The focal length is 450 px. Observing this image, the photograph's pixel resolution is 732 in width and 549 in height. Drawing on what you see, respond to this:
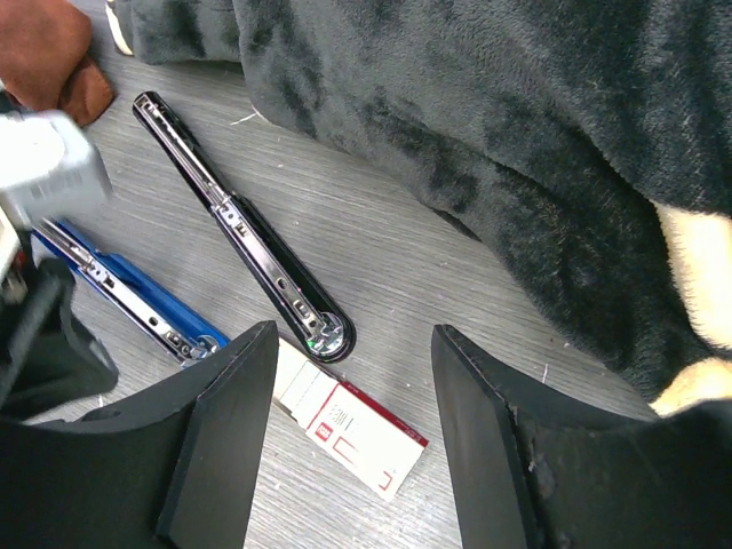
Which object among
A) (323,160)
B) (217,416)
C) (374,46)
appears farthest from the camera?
(323,160)

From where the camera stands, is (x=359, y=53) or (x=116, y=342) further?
(x=116, y=342)

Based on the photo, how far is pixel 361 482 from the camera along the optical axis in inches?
11.43

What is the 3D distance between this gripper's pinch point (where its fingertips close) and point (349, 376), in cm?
16.8

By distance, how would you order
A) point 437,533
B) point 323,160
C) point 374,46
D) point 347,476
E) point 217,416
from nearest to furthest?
point 217,416 < point 374,46 < point 437,533 < point 347,476 < point 323,160

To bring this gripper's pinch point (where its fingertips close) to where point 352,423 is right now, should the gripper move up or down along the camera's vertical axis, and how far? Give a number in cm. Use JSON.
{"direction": "down", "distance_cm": 7.6}

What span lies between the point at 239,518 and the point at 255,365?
0.04 metres

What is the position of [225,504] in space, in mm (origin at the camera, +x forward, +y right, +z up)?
(95, -28, -48)

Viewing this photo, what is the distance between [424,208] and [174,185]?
21.9cm

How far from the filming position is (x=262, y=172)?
14.51 inches

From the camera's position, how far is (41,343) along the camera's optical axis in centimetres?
22.9

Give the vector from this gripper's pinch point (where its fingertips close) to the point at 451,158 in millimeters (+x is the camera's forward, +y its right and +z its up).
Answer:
(50, 43, 72)

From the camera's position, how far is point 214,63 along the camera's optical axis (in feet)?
1.35

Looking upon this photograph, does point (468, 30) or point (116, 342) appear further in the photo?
point (116, 342)

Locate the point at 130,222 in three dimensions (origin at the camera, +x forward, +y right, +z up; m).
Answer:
(0.389, -0.200, 0.050)

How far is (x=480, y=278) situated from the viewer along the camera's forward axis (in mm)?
304

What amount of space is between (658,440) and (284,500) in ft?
0.98

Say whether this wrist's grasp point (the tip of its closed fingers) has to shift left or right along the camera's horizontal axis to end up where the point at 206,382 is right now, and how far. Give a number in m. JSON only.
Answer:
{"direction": "left", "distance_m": 0.030}

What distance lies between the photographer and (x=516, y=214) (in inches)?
7.32

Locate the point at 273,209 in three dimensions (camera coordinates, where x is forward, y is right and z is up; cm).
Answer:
(35.7, -6.8, 5.5)

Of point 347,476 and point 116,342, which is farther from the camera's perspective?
point 116,342

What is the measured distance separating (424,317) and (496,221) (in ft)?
0.41

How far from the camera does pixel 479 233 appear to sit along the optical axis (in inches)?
7.96

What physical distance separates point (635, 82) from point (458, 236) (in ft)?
0.60

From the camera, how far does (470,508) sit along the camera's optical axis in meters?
0.10

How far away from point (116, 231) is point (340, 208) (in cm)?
20.5

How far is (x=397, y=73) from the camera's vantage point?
0.20m
